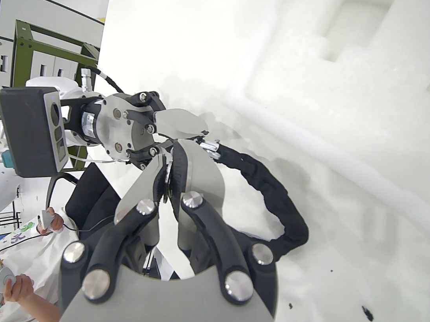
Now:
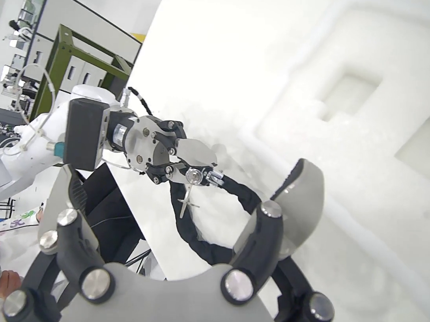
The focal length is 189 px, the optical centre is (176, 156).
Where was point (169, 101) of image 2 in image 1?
[144, 79]
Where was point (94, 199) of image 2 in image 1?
[90, 200]
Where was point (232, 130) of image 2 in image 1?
[219, 97]
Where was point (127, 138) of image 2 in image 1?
[97, 126]
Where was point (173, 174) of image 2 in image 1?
moved
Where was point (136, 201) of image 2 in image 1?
hidden
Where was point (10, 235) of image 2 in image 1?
[13, 251]
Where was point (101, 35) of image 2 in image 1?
[66, 26]
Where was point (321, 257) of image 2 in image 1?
[344, 228]
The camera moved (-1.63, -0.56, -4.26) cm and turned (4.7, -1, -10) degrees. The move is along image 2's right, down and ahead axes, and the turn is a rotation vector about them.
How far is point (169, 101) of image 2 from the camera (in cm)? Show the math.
Match in image 1: (144, 79)
Lens distortion: small
Without the rotation = (144, 79) rotated by (-4.7, 1, 10) degrees = (160, 93)
Disparity in x = 160 - 169 = -9 px, too small to triangulate
Depth: about 43.4 cm
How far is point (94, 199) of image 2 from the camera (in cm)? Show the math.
Match in image 1: (90, 200)
Lens distortion: small
Without the rotation = (90, 200) rotated by (-4.7, 1, 10) degrees = (85, 201)
Disparity in x = 85 - 94 = -9 px, too small to triangulate
Depth: about 77.3 cm
